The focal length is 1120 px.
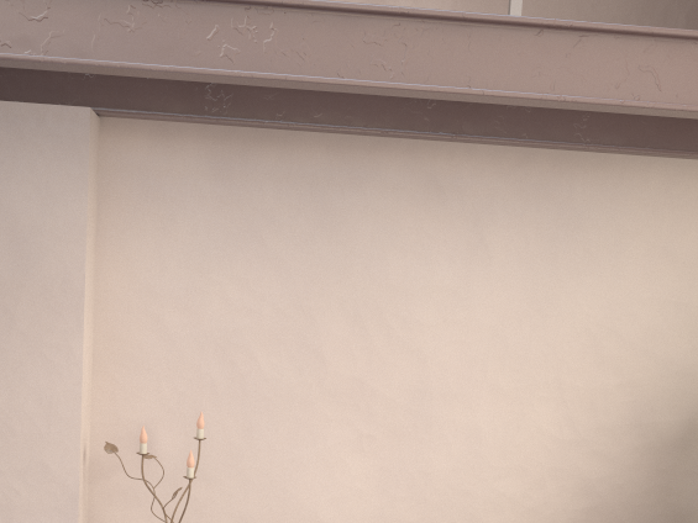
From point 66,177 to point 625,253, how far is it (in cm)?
182

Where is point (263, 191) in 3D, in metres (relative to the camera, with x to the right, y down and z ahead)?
(-0.28, -0.22, 3.74)

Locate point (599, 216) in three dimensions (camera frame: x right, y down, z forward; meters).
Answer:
(0.83, -0.14, 3.81)

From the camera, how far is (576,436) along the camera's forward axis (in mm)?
3768

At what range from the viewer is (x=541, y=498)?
12.3 ft

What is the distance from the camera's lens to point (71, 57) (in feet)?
9.91

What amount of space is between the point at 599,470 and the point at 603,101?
1327 mm

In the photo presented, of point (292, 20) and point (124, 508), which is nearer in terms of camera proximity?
point (292, 20)

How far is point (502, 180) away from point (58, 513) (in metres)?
1.80

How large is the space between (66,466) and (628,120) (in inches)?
84.0

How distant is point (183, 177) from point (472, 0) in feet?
8.01

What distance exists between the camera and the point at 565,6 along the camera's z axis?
5704 mm

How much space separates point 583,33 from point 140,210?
58.5 inches

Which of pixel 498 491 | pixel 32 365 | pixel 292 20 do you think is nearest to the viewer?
pixel 292 20

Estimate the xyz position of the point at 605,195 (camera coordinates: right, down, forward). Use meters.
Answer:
(0.85, -0.21, 3.82)

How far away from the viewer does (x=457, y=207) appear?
378 centimetres

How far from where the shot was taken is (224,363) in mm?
3706

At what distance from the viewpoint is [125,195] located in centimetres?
371

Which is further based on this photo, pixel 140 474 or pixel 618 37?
pixel 140 474

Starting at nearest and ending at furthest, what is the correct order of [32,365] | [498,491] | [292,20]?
[292,20] → [32,365] → [498,491]

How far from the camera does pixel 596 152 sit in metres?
3.82

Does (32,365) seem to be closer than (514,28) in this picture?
No

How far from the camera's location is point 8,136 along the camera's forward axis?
3.52 m
